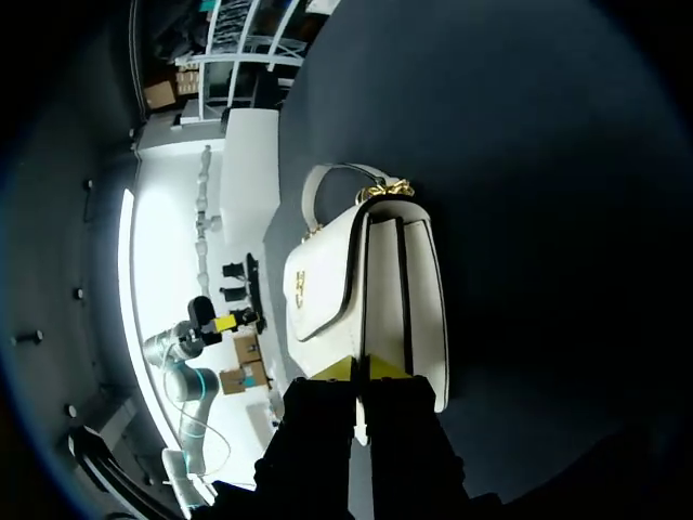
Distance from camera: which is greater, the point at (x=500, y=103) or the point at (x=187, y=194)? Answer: It's the point at (x=187, y=194).
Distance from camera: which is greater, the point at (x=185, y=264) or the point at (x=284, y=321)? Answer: It's the point at (x=185, y=264).
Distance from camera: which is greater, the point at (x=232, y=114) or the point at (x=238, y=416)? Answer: It's the point at (x=238, y=416).
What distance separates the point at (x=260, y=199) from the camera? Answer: I'd estimate 47.7 centimeters.
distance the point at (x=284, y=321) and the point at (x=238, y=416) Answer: Estimated: 299.0 centimeters.
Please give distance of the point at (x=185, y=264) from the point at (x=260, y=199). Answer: Straight line: 242.3 centimeters.
